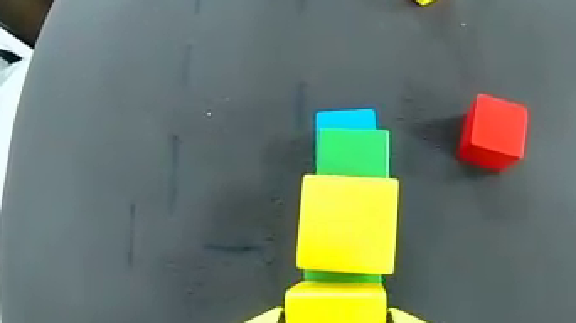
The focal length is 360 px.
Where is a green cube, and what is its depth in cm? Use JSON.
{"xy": [349, 153], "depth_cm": 14.5}
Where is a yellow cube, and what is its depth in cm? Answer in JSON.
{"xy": [346, 212], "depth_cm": 11.4}
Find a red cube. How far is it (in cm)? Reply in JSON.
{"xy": [496, 125], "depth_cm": 17.2}
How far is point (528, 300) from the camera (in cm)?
17.9
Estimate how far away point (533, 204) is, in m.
0.190
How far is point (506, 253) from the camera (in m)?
0.187
